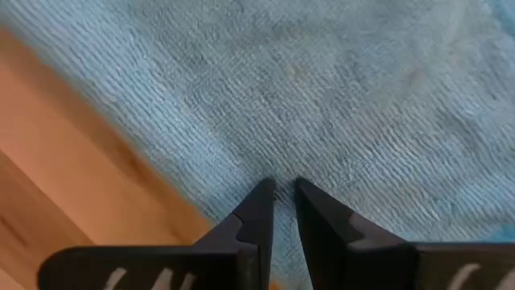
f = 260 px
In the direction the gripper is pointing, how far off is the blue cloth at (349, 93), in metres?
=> About 0.008 m.
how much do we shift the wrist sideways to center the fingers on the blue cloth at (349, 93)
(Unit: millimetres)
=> Right by 25 mm.
